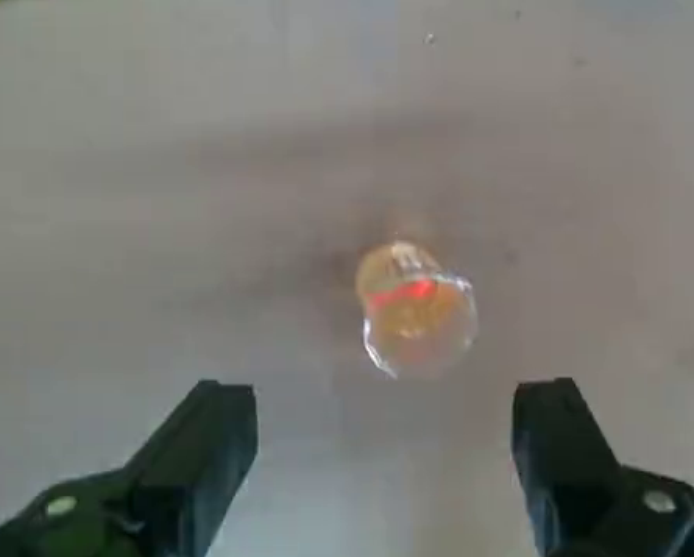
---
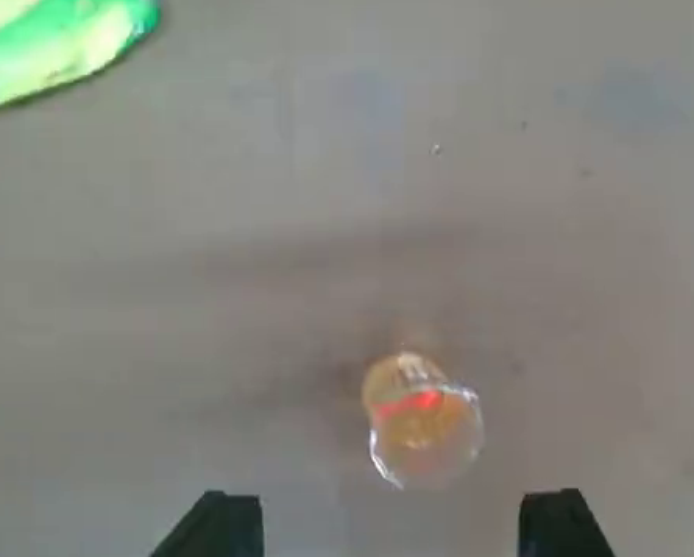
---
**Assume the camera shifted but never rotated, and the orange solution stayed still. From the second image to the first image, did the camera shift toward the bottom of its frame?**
Yes.

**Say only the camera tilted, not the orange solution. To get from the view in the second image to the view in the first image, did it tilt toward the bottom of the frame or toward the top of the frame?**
Toward the bottom of the frame.

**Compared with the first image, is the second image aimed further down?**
No.

